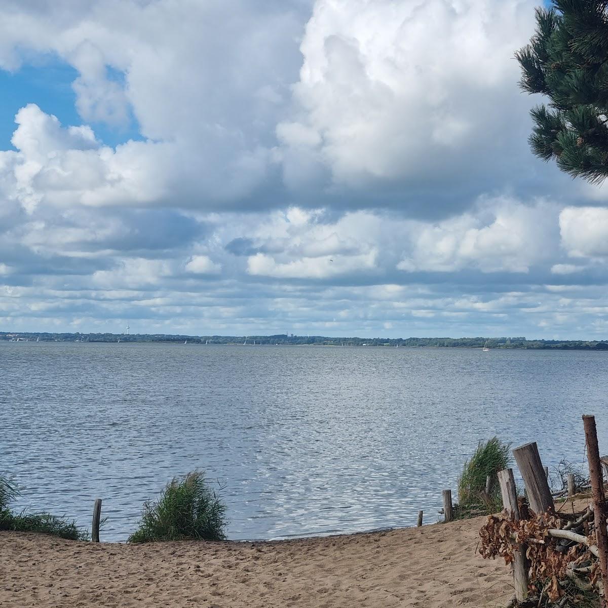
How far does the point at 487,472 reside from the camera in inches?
762

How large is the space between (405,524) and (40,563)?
10049mm

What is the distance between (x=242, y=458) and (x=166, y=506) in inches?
593

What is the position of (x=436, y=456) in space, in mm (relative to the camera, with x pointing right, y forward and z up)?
(6192, 32750, -7116)

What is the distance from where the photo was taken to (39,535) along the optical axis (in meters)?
16.5

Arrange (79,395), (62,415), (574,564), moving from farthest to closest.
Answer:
(79,395), (62,415), (574,564)

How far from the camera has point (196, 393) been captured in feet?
233

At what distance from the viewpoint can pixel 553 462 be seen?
1178 inches

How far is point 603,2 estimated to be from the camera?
11422 mm

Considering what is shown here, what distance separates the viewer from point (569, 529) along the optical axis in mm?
7434

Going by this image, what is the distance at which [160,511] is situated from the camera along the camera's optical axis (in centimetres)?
1720

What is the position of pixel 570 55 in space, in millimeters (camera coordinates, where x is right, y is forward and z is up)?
(4643, 12195, 4325)

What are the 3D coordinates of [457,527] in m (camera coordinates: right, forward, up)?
(3.33, 15.21, -4.86)

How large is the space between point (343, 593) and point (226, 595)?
78.2 inches

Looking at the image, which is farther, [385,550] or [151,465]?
[151,465]

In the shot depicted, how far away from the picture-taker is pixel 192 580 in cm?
1264

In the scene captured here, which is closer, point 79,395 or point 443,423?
point 443,423

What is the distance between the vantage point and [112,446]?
35688 mm

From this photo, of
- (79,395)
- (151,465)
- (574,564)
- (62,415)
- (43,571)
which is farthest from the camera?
(79,395)

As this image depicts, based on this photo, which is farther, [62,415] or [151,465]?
[62,415]

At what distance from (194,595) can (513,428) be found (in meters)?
34.7

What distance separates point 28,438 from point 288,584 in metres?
29.8

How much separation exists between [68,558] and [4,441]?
24.8 meters
